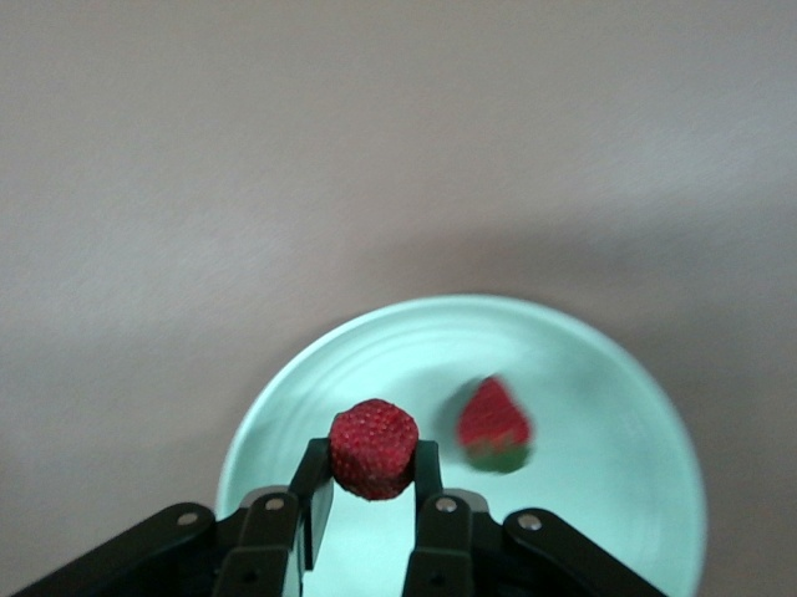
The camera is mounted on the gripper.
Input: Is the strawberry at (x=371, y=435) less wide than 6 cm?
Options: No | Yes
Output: Yes
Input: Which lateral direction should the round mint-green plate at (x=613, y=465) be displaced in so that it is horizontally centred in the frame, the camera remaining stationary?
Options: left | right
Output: left
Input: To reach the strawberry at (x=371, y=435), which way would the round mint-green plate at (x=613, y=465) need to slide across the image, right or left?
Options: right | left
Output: left
